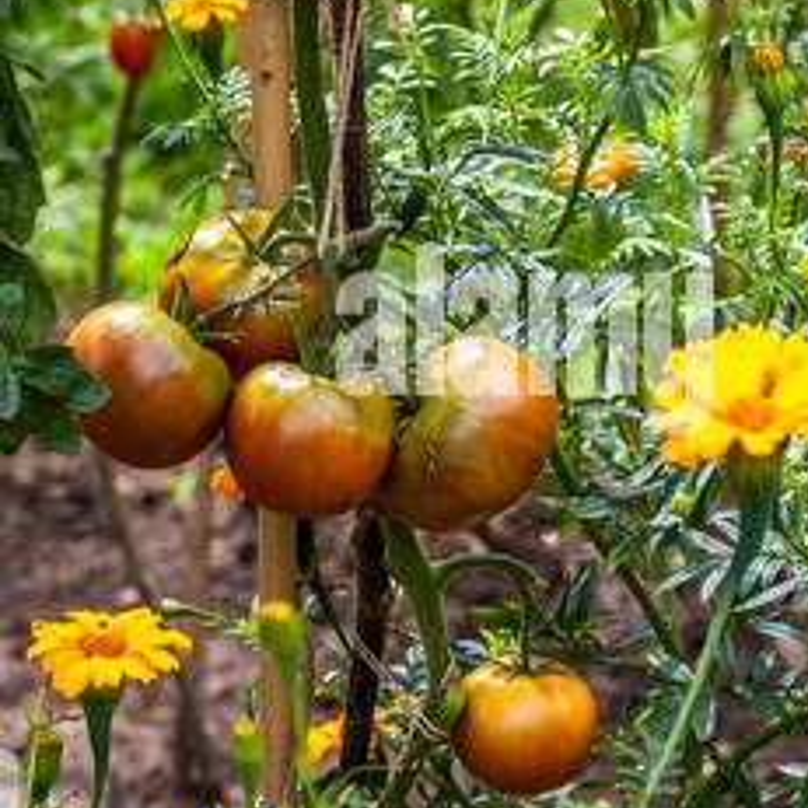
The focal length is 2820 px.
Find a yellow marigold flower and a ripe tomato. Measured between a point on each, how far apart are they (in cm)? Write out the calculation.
Yellow marigold flower: pixel (753, 397), depth ≈ 84.5 cm
Ripe tomato: pixel (470, 435), depth ≈ 89.6 cm
Gap across the image ≈ 8.7 cm
Depth gap = 89.6 − 84.5 = 5.1 cm
Straight-line distance = √(gap across the image² + depth gap²) = √(8.7² + 5.1²) = 10.1 cm
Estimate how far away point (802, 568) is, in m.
0.975
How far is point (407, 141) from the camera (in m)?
1.050
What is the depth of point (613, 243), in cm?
104.3
